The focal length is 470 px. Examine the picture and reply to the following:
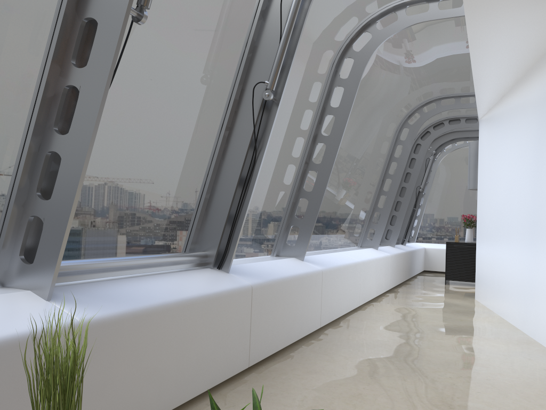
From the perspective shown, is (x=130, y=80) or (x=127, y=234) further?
(x=127, y=234)

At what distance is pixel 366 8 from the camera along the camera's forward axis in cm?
445

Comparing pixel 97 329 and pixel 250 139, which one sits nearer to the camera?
pixel 97 329

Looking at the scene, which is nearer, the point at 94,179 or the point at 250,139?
the point at 94,179

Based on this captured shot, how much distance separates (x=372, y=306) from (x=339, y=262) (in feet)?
4.32

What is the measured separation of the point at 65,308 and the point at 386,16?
4.10 meters

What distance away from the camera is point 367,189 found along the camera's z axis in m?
7.42

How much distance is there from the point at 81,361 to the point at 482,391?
3.09 m

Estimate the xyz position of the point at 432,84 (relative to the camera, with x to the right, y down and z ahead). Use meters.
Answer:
(2.36, -1.79, 7.00)

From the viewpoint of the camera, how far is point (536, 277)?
485cm

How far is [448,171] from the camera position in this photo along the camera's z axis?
39.1 feet

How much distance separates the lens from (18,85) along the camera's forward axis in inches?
77.5

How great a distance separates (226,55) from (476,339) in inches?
144

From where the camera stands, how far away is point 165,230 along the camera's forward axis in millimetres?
3161

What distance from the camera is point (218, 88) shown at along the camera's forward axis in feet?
10.5

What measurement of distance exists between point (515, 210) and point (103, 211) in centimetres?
485

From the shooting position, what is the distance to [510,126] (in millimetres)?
5955

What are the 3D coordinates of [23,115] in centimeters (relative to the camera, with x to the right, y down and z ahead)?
(-107, -39, 203)

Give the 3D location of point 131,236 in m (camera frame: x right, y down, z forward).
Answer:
(-0.86, 0.19, 2.88)

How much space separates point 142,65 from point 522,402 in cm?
307

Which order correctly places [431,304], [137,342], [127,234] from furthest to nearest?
[431,304]
[127,234]
[137,342]

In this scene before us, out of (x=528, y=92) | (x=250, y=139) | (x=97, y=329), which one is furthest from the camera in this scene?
(x=528, y=92)

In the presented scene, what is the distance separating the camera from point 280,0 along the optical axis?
3.19 meters
